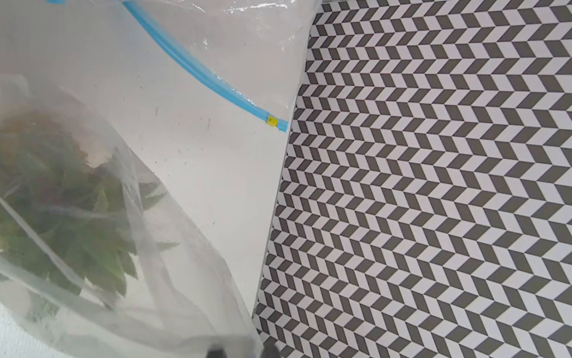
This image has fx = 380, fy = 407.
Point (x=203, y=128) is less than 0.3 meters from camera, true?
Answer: Nope.
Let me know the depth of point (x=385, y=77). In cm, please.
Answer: 73.7 centimeters.
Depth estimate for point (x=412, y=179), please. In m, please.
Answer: 0.708 meters.
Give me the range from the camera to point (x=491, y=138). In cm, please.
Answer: 65.4 centimeters.
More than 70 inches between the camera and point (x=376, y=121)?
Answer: Nope.
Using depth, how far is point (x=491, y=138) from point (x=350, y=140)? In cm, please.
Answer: 22.2 centimeters.
